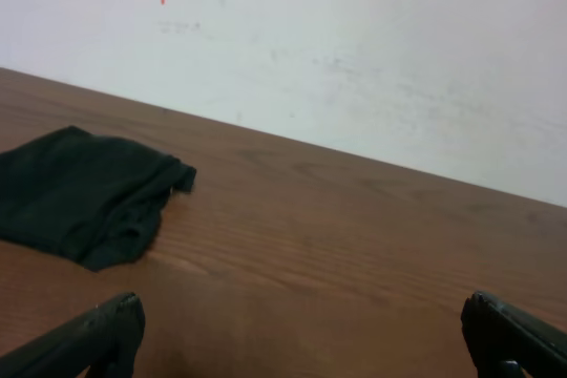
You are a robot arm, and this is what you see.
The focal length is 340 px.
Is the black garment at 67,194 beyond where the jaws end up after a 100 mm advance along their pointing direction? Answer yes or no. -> Yes
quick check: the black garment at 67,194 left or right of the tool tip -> Left
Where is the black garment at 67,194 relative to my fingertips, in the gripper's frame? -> 217 mm left, then 68 mm down, then 204 mm forward
